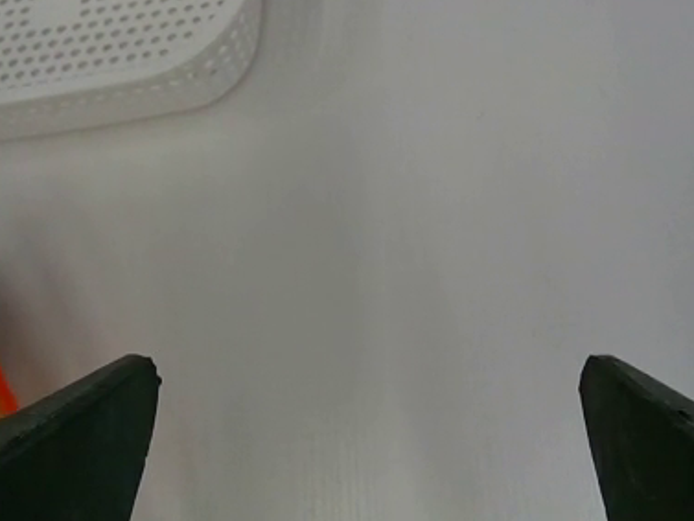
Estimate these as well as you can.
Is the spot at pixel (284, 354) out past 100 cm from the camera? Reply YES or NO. NO
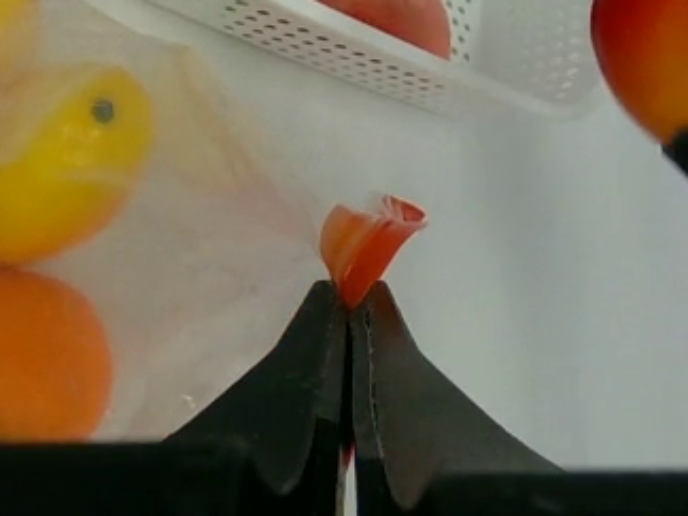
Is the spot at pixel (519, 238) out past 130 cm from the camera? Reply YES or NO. NO
